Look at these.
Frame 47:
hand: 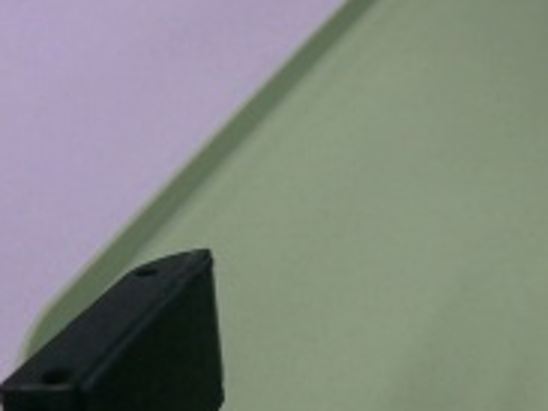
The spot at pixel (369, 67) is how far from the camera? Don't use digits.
Thirty-one centimetres
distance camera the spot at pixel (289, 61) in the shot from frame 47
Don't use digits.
Thirty-one centimetres
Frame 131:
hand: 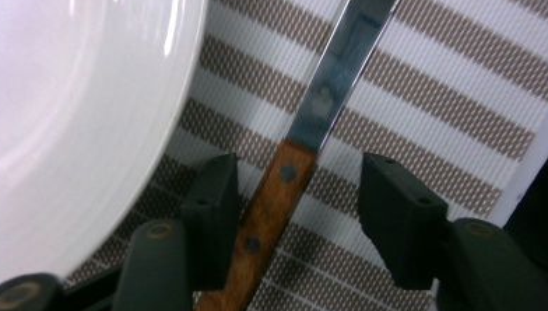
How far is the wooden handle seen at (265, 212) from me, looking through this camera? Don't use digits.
Eleven centimetres
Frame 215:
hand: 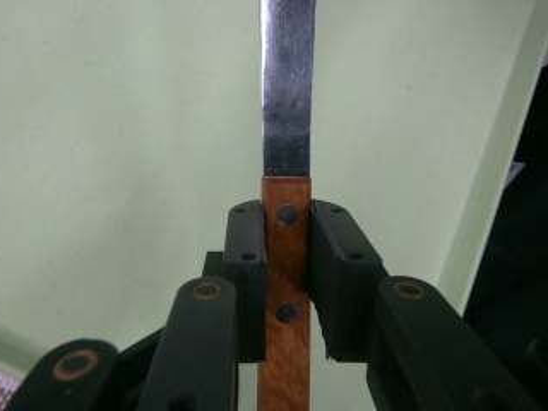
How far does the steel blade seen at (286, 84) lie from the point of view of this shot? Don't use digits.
Nine centimetres
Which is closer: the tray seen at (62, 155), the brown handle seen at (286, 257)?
The brown handle
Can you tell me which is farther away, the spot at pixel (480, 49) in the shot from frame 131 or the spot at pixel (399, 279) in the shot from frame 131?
The spot at pixel (480, 49) in the shot from frame 131
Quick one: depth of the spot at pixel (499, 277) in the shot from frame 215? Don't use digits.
Twenty-three centimetres
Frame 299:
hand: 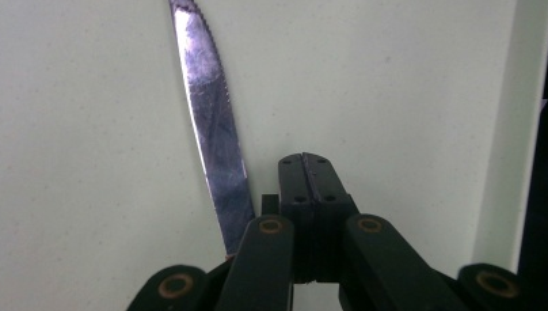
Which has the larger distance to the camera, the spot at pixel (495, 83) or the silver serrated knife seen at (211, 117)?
The spot at pixel (495, 83)
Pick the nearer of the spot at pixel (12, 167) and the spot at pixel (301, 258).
The spot at pixel (301, 258)
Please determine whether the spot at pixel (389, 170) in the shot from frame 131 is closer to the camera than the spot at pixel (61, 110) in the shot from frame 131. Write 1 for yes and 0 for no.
1
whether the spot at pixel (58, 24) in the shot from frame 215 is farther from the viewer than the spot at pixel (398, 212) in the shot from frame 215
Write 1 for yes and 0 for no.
0
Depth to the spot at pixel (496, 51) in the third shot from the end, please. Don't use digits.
Eleven centimetres
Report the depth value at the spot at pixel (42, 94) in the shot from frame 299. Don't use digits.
Eleven centimetres
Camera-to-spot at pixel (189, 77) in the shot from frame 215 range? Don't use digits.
Seventeen centimetres
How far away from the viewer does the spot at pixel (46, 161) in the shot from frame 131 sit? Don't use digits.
Eleven centimetres
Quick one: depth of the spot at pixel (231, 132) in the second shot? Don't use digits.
Twelve centimetres
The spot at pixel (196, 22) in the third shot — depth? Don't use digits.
Eighteen centimetres
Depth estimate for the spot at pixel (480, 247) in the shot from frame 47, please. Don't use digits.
Twenty-four centimetres
